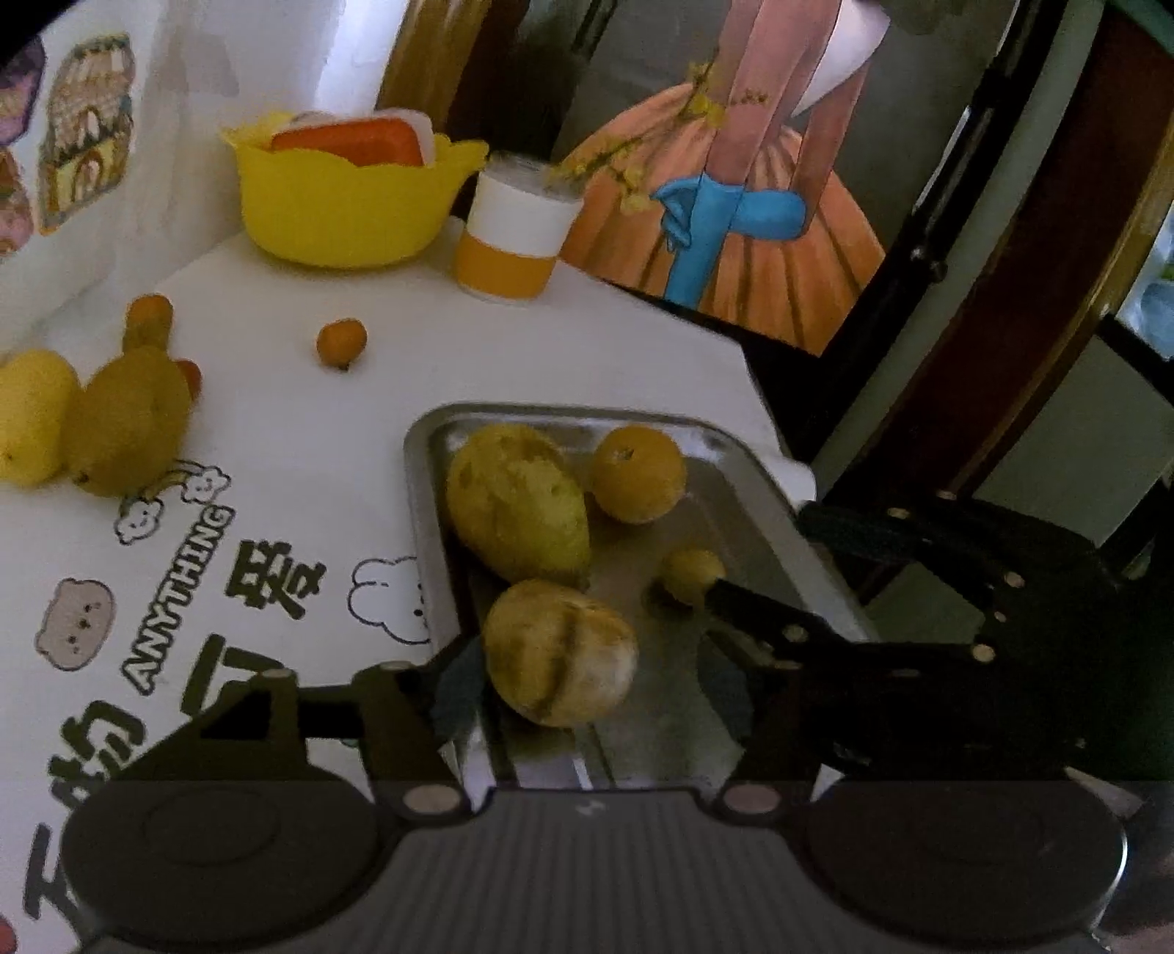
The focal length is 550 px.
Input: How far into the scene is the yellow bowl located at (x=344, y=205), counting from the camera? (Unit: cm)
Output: Around 28.5 cm.
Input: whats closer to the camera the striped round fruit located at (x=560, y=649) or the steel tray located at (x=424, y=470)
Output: Closer: the striped round fruit
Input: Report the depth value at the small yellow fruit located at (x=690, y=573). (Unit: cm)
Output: The camera is 22.5 cm from the small yellow fruit located at (x=690, y=573).
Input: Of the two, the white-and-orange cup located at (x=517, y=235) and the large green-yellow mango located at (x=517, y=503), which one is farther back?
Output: Looks like the white-and-orange cup.
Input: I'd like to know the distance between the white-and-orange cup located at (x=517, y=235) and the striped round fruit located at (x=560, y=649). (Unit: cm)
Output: About 31.7 cm.
